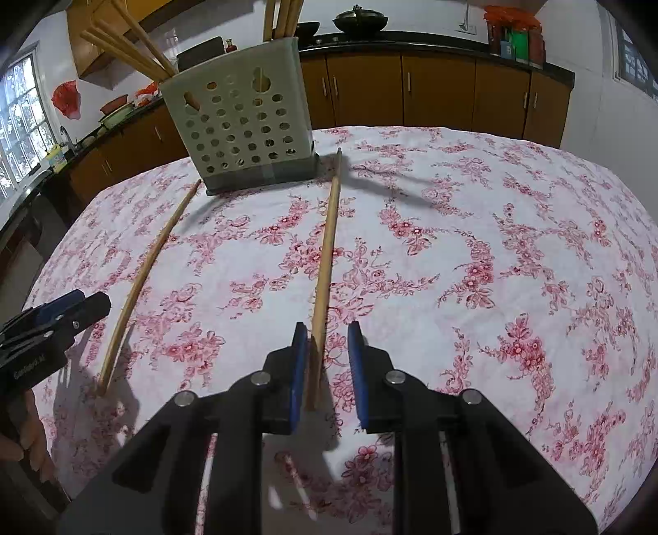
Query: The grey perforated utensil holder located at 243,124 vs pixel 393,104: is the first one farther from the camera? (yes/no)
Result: no
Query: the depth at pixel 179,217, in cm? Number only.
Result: 24.5
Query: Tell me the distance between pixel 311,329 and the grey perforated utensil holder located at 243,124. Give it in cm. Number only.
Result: 19.0
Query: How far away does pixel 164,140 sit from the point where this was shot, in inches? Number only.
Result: 50.9
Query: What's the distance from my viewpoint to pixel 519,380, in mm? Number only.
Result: 96
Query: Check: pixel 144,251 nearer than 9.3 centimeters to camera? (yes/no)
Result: no
